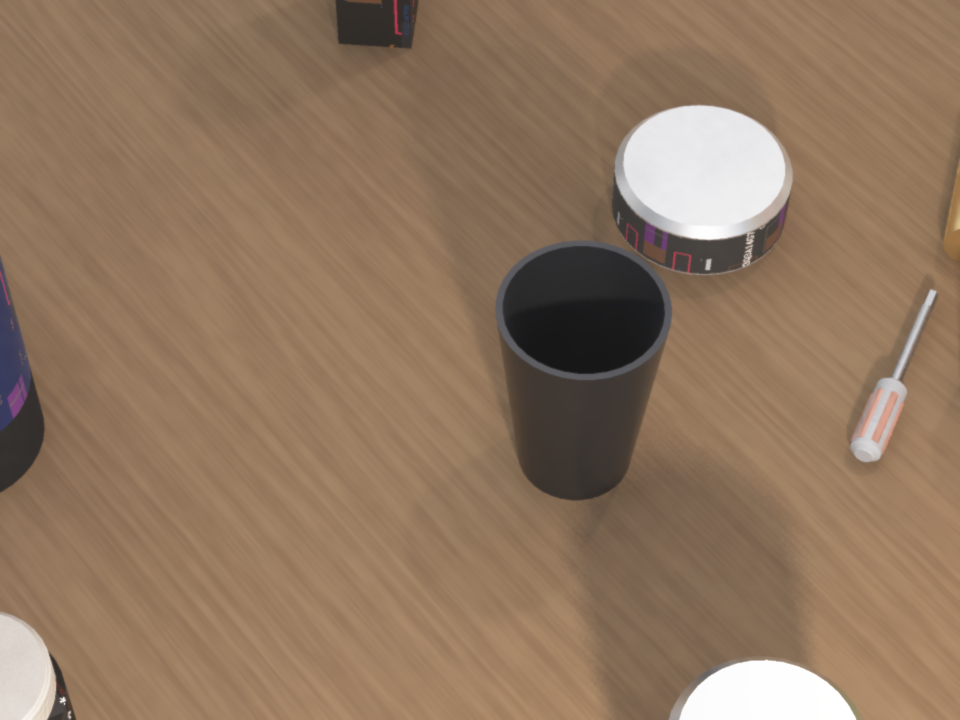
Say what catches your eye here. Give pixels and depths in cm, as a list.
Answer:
- can (701, 189): 104.8 cm

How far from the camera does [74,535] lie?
3.193 feet

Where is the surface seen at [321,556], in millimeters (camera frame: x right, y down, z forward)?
(-69, 86, 967)

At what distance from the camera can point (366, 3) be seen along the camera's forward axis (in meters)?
1.127

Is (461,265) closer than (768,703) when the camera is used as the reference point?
No

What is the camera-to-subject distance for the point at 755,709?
31.52 inches

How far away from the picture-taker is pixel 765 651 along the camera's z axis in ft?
3.083

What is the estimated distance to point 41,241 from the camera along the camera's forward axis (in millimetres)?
1073

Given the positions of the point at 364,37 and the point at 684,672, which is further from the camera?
the point at 364,37

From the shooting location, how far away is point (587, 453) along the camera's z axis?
948 millimetres

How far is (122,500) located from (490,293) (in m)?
0.201

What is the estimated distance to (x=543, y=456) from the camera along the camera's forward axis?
959 mm

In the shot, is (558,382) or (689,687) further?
(558,382)

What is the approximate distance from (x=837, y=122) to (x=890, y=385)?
176mm

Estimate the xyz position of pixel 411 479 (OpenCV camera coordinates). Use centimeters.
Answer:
(-3.1, 5.3, 99.1)

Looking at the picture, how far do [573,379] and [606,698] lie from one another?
138mm

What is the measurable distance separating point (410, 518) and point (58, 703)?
22.4 centimetres

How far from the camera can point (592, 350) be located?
98.1 cm
